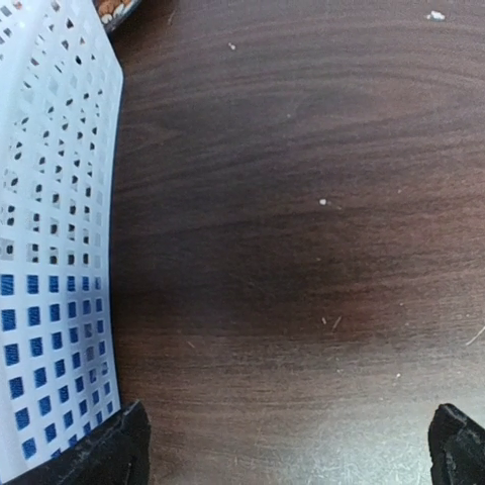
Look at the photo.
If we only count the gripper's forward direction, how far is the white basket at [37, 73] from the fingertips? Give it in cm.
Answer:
approx. 4.8 cm
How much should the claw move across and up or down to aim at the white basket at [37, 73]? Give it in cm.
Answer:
left 9.5 cm; up 11.0 cm
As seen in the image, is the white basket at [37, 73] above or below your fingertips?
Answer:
above
